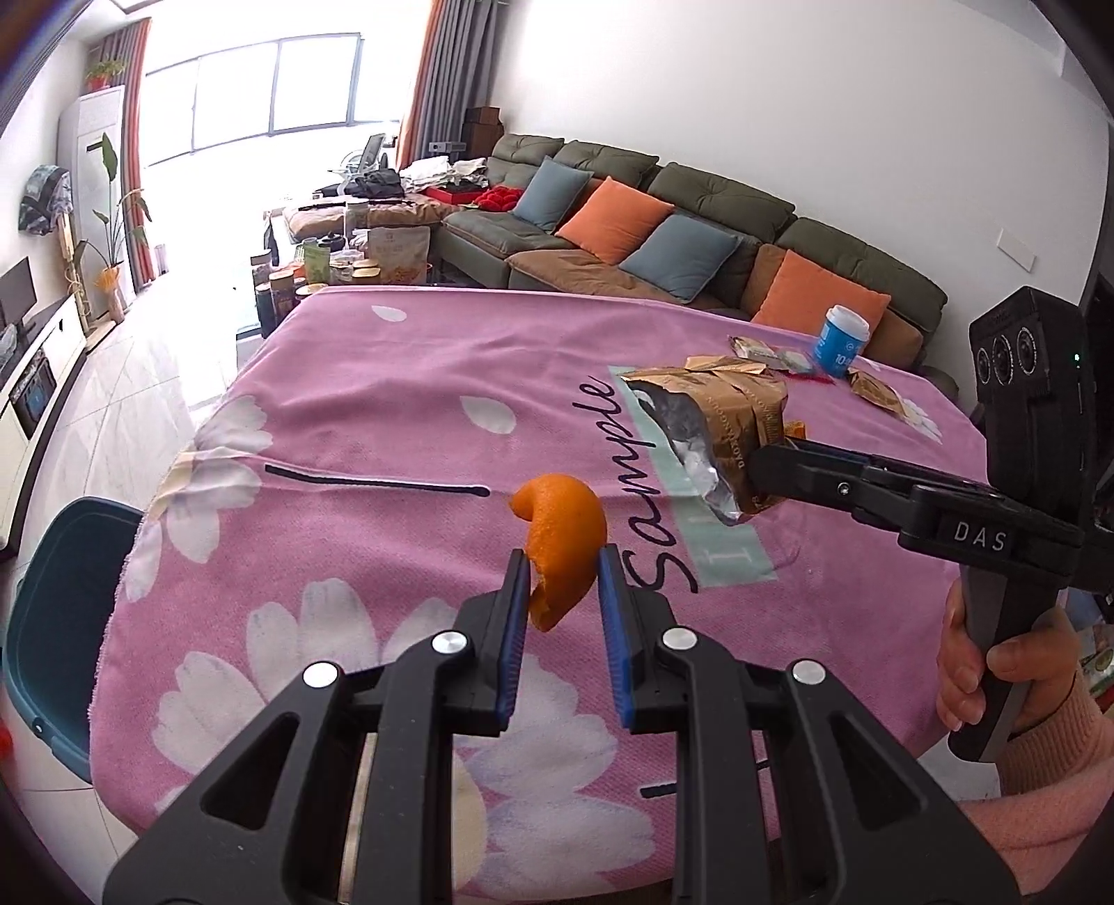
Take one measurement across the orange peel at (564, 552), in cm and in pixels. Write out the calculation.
Physical span ≈ 4.2 cm
Endpoints: (550, 473), (574, 608)
Span in pixels = √((574 - 550)² + (608 - 473)²) = 137 px
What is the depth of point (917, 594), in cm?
19.9
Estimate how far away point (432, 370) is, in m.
0.270
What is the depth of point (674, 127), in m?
1.700
